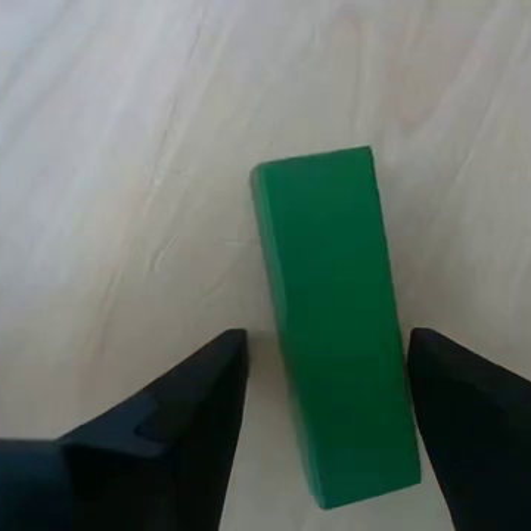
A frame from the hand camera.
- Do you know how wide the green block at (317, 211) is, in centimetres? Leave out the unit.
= 2.4
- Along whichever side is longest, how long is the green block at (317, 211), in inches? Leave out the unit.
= 2.8
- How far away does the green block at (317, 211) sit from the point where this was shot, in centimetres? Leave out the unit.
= 9.4
